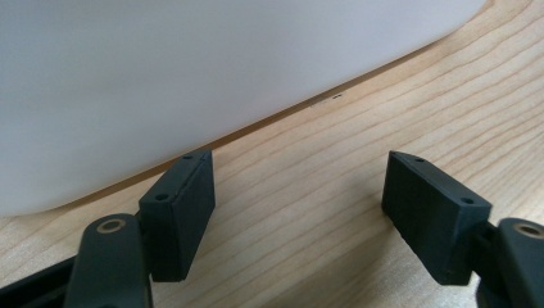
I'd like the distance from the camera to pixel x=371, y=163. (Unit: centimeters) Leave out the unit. 11.5
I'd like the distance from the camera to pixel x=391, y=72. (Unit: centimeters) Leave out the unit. 14.0
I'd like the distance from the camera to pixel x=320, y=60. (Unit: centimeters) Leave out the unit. 10.2
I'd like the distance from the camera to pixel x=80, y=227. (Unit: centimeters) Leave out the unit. 10.1
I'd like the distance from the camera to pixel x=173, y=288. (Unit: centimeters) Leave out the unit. 9.1
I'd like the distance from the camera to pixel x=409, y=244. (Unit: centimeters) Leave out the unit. 7.9
